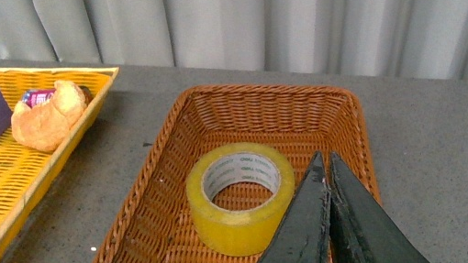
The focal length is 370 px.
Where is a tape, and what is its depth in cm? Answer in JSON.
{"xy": [231, 232], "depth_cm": 33.5}
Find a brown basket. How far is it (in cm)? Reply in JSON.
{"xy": [151, 252], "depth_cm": 34.7}
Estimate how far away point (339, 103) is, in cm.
50.2
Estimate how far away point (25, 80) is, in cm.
56.5
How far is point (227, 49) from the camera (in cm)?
67.5
